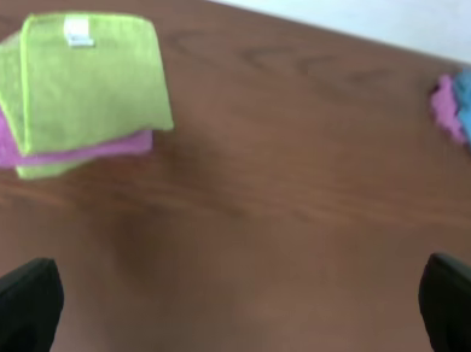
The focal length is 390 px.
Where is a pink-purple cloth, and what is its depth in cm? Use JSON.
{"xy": [443, 98], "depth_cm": 66.7}
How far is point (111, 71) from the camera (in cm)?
36.2
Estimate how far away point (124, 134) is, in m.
0.365
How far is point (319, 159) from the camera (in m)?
0.534
